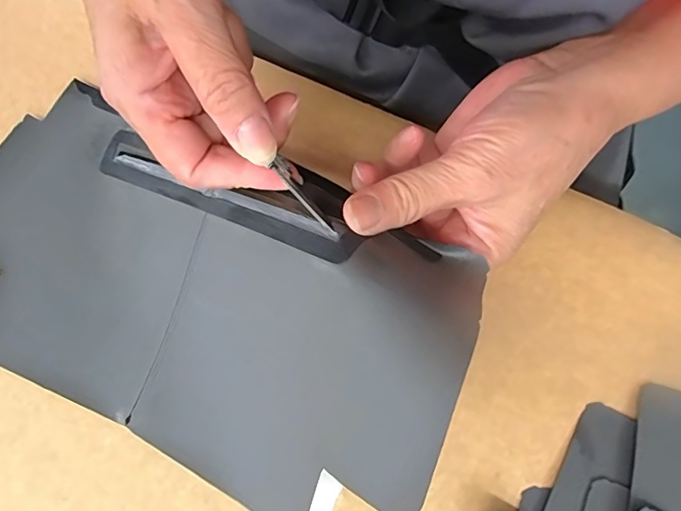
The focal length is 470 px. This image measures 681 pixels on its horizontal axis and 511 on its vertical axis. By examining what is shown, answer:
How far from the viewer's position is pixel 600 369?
26.8cm

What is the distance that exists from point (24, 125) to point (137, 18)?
15.3cm

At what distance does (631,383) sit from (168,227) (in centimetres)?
26.5

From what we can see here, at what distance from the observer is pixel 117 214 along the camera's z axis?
26.2 centimetres

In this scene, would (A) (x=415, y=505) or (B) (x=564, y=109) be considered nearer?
(A) (x=415, y=505)

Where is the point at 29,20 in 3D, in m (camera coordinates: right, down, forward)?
(-0.198, -0.150, 0.291)

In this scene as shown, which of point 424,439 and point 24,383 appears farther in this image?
point 24,383

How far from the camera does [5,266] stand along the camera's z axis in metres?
0.253

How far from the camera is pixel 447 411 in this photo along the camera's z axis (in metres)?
0.156

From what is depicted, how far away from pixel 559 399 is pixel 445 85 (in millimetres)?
199

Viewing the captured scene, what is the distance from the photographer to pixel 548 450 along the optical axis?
0.835 feet

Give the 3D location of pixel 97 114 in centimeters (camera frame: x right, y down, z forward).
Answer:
(-14.7, -8.5, 27.7)

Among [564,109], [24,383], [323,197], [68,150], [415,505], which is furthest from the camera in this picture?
[68,150]

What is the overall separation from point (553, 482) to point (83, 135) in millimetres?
326

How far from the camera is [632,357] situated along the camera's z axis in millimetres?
269

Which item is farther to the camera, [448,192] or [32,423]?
[32,423]

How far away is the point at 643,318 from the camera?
275 millimetres

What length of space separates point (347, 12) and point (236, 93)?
0.145 metres

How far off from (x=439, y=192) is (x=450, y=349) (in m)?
0.067

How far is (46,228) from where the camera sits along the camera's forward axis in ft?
0.855

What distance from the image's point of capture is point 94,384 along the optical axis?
0.239 meters

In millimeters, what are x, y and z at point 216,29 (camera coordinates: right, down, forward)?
(-45, -81, 169)

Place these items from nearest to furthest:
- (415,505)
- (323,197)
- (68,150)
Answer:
1. (415,505)
2. (323,197)
3. (68,150)
